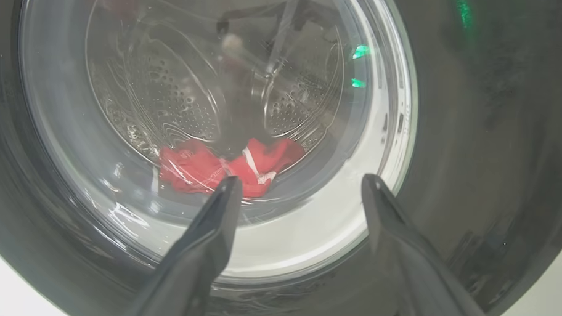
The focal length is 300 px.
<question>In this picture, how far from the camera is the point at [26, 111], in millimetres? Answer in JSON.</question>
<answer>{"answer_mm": 270}</answer>
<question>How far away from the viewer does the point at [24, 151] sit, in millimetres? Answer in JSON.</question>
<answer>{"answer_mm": 272}</answer>
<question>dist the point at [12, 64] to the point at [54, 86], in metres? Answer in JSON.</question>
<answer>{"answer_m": 0.035}</answer>
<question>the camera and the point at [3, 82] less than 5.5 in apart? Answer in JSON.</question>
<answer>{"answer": false}</answer>
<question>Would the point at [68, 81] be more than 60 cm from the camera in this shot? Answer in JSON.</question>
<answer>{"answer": false}</answer>
